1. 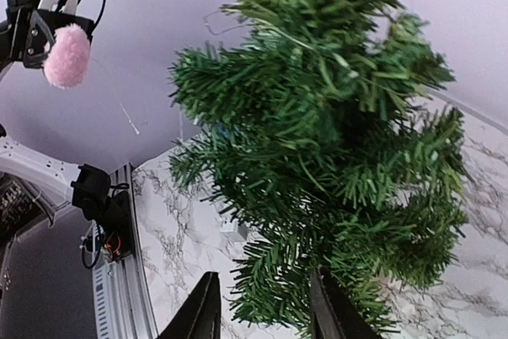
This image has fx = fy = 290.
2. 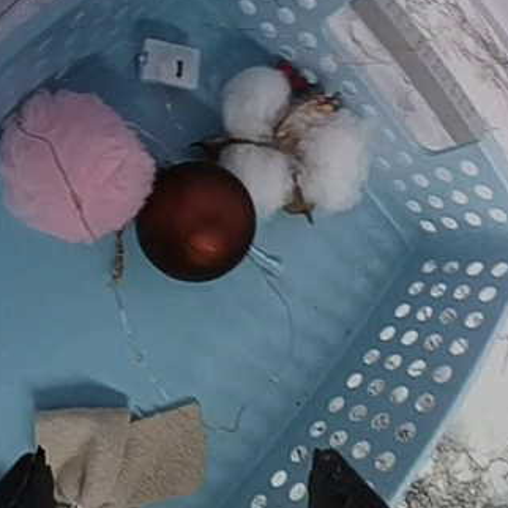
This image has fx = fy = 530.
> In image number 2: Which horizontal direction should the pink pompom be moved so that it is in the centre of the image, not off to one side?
right
